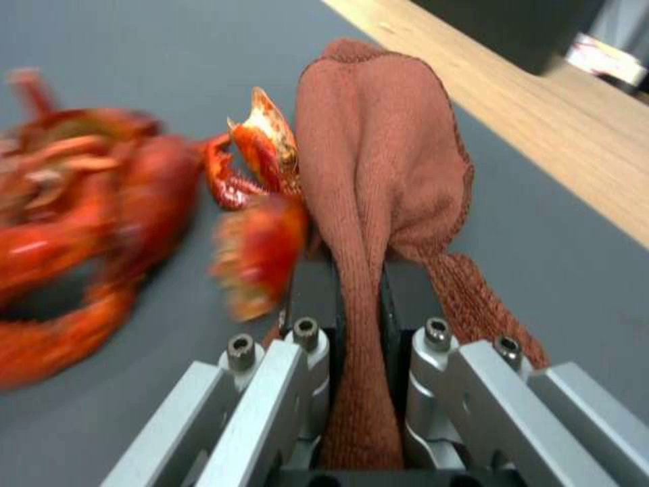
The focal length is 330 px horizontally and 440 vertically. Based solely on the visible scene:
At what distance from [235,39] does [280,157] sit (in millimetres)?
124

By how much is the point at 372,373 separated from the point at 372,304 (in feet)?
0.052

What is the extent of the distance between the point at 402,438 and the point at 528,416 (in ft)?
0.140

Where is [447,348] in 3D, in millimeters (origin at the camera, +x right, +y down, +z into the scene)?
(30, 19, 81)

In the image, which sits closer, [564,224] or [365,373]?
[365,373]

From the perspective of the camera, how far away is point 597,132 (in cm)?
28.0

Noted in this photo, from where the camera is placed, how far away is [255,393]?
66mm

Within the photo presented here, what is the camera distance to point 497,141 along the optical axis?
23.2 cm

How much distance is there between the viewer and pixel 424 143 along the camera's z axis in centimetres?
14.3

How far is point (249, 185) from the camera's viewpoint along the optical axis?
0.152m

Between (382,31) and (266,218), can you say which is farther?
(382,31)

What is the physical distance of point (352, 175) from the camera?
12.6 cm

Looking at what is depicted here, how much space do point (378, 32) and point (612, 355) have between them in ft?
0.849

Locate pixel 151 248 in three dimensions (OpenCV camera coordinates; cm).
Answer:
(-7.1, 0.0, 13.3)

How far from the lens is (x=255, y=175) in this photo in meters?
0.161

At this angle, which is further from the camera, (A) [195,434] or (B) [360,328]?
(B) [360,328]

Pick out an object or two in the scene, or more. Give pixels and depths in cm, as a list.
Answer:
- towel [379, 176]: 12.3 cm

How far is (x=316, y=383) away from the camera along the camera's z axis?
82 millimetres
